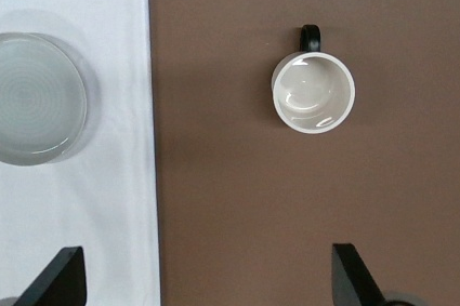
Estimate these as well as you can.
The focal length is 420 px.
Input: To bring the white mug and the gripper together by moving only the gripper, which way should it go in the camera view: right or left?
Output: Right
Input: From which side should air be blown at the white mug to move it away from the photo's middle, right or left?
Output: Left
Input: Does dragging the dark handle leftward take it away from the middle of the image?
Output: No
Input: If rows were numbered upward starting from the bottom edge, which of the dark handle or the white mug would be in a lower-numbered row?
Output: The white mug
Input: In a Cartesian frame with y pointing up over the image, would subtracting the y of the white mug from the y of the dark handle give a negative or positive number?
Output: Positive
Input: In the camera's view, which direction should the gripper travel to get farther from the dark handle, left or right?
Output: Left
